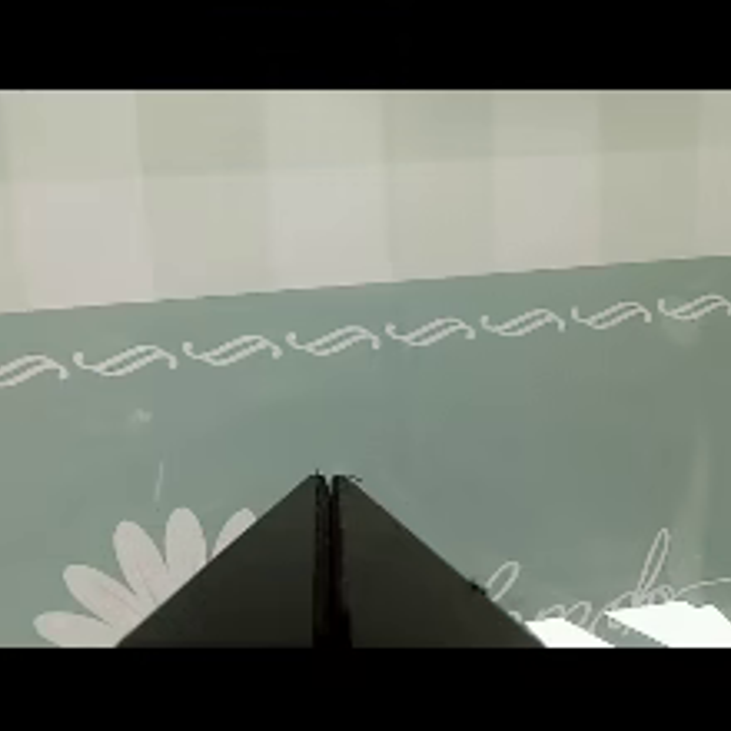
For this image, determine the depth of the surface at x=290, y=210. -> 0.260 meters
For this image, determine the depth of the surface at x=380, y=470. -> 0.283 meters
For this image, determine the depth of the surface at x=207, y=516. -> 0.270 meters
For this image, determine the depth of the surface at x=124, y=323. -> 0.253 meters
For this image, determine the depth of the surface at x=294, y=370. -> 0.270 meters
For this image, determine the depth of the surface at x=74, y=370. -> 0.252 meters
